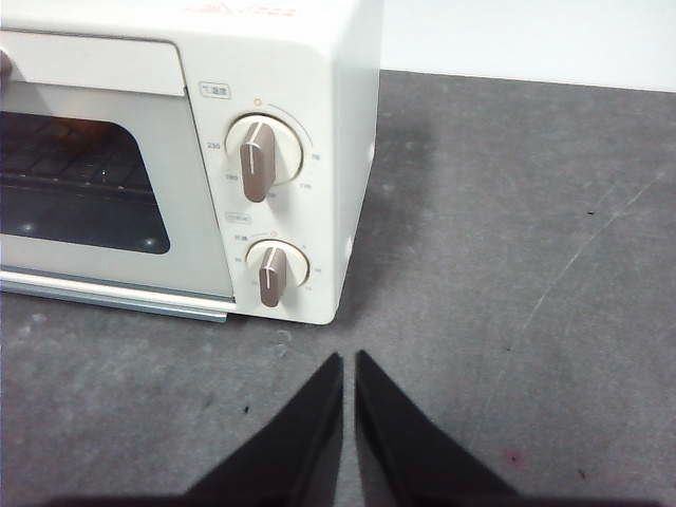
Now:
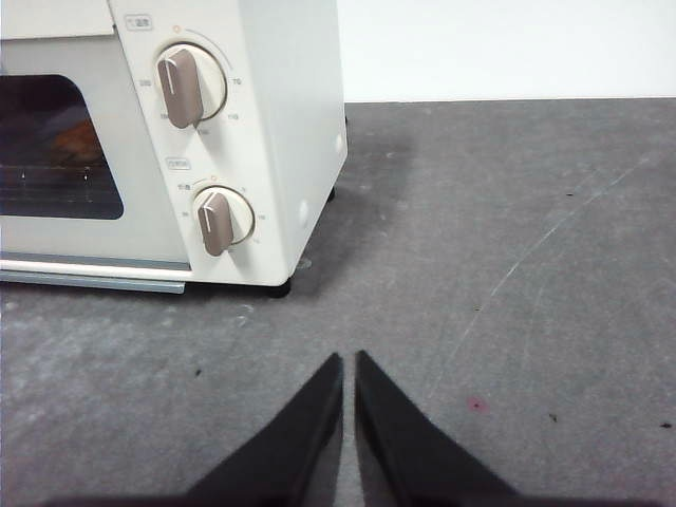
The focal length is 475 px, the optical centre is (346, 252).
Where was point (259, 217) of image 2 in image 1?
[315, 269]
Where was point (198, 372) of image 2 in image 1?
[246, 409]
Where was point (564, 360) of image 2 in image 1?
[590, 411]
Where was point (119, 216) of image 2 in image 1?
[165, 251]
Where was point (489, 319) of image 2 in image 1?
[520, 361]
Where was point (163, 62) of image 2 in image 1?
[247, 146]
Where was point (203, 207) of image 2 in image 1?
[265, 267]
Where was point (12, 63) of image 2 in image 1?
[58, 106]
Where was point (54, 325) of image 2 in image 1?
[90, 346]
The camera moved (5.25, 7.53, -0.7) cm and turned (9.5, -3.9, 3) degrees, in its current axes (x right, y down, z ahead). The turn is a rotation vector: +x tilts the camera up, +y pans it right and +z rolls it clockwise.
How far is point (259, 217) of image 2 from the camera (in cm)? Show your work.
In image 1: (315, 269)
Lens distortion: small
Without the rotation = (315, 269) rotated by (-9.5, 3.9, -3) degrees = (350, 350)
Shift in y = 350 - 217 = 133 px
Pixels from centre = 350 - 252 = 98 px
Depth = (focal length * move down - pixels from centre * move ahead) / shift = (475 * 7.53 - 98 * (-0.7)) / 133 = (3576.75 - (-68.6)) / 133 = 3645.35 / 133 = 27.4 cm
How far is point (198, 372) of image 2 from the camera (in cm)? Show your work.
In image 1: (246, 409)
Lens distortion: small
Without the rotation = (246, 409) rotated by (-9.5, 3.9, -3) degrees = (284, 504)
Shift in y = 504 - 372 = 132 px
Pixels from centre = 504 - 252 = 252 px
Depth = (focal length * move down - pixels from centre * move ahead) / shift = (475 * 7.53 - 252 * (-0.7)) / 132 = (3576.75 - (-176.4)) / 132 = 3753.15 / 132 = 28.4 cm
